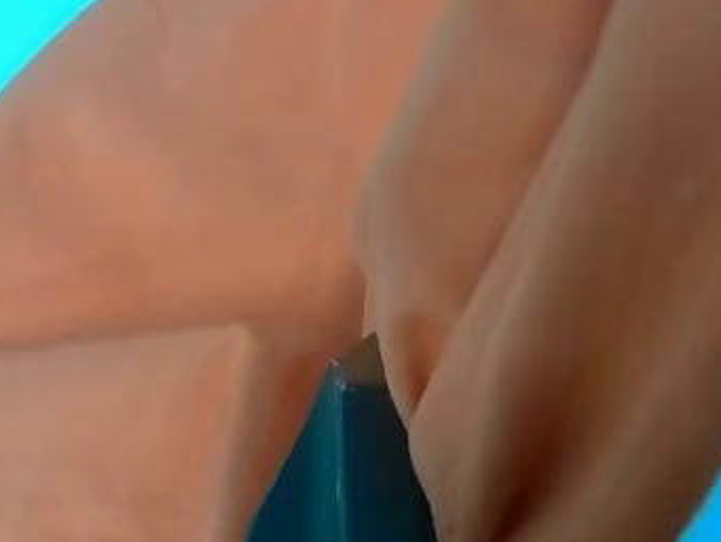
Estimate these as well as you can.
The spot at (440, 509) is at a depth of 0.063 metres.
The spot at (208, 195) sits 0.143 metres from the camera.
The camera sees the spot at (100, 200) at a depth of 0.150 metres.
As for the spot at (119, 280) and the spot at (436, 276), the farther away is the spot at (119, 280).
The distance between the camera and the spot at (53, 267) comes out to 0.153 metres.
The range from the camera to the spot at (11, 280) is 0.156 metres.
